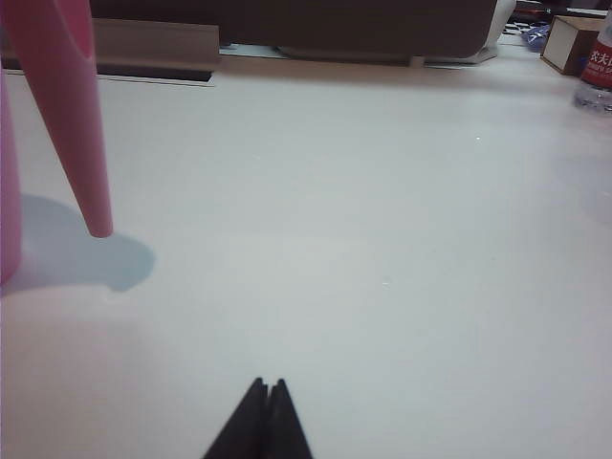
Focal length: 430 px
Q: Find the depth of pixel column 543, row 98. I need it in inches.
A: ~25.9 inches
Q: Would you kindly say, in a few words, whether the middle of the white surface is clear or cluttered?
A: Clear, with nothing on it
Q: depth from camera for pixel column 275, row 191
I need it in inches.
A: ~15.8 inches
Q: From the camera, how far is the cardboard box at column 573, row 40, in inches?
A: ~28.8 inches
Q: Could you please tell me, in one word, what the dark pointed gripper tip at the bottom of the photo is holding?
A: Nothing
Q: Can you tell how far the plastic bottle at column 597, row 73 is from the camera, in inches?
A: ~23.1 inches
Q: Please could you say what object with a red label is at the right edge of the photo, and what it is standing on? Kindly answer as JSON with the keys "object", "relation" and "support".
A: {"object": "plastic bottle", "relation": "on", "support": "white surface"}
